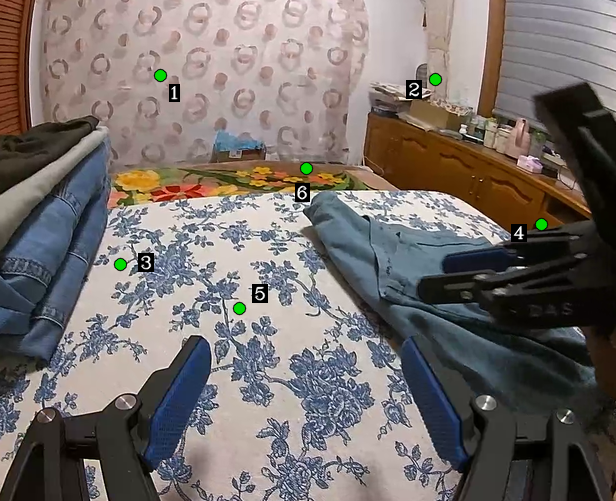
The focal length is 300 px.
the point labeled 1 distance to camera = 1.55 metres
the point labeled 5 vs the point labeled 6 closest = The point labeled 5
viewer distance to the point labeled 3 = 0.24 metres
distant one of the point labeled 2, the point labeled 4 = The point labeled 2
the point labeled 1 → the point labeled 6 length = 1.18 metres
